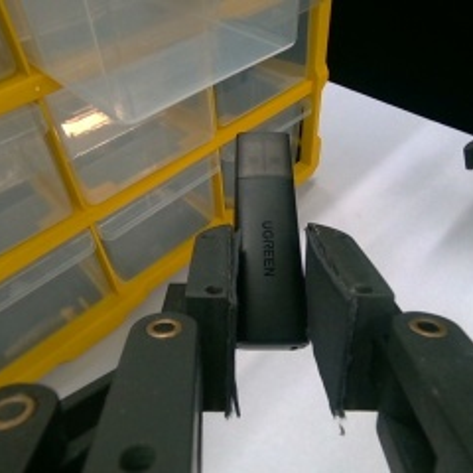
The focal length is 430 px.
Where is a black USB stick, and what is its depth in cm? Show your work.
Location: (269, 274)
Opposite edges: (239, 240), (298, 239)
Apparent size = √((298 − 239)² + (240 − 239)²) = 59 px
Physical size ≈ 1.3 cm
Distance from the camera = focal length × physical size ÷ apparent size = 430 × 1.3 ÷ 59 = 9.5 cm
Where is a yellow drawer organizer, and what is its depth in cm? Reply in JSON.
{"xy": [26, 123], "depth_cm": 22.7}
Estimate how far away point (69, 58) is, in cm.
17.8
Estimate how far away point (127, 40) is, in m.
0.161
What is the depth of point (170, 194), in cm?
32.9
